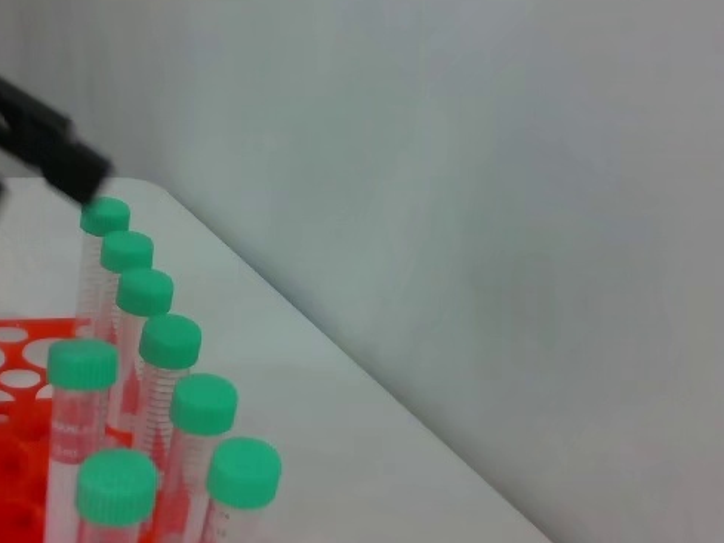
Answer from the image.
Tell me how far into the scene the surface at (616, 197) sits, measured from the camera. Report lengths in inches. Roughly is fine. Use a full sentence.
Looking through the camera, the surface at (616, 197) is about 16 inches away.
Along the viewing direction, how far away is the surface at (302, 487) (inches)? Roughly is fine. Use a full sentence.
The camera is separated from the surface at (302, 487) by 17 inches.
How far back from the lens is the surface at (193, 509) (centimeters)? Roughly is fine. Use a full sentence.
The range from the camera to the surface at (193, 509) is 29 centimeters.
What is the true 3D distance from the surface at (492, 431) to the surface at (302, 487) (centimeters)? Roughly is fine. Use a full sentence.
The segment joining the surface at (492, 431) and the surface at (302, 487) has a length of 11 centimeters.
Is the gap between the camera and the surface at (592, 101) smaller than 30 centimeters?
no
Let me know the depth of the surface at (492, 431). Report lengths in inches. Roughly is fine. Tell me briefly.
The surface at (492, 431) sits 19 inches from the camera.
